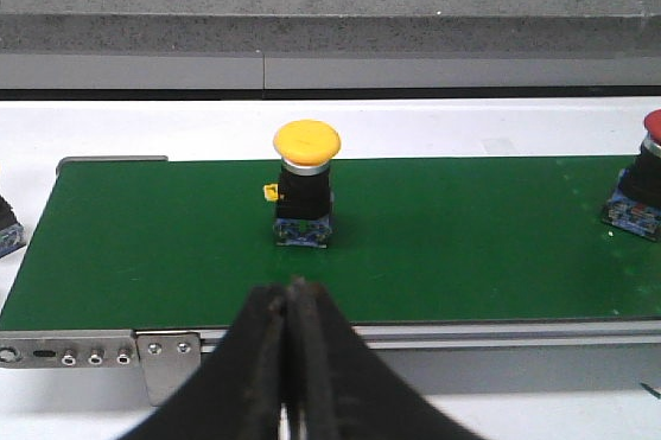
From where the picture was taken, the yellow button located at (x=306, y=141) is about 32.8 cm away.
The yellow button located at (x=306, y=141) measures 3.8 cm across.
